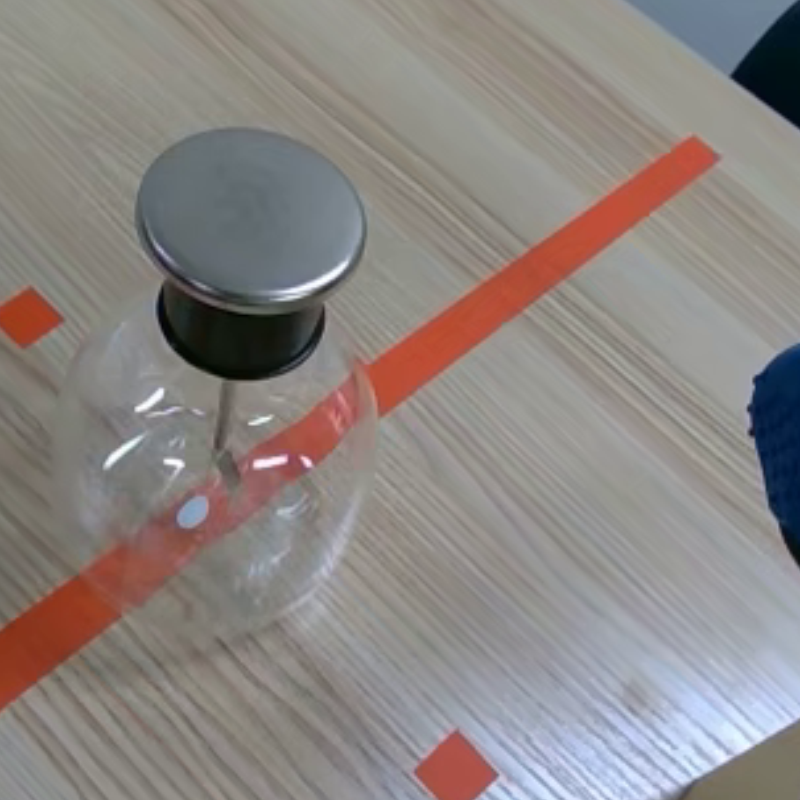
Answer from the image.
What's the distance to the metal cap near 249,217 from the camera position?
8.7 in

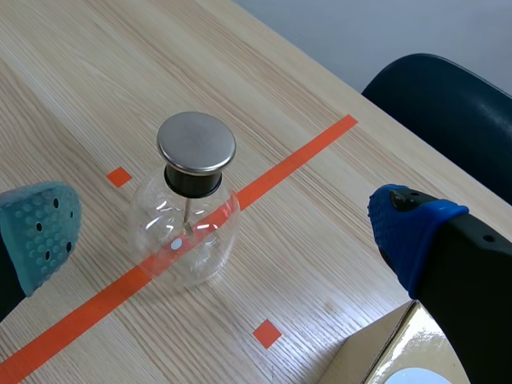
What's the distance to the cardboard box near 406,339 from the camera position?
9.2 in

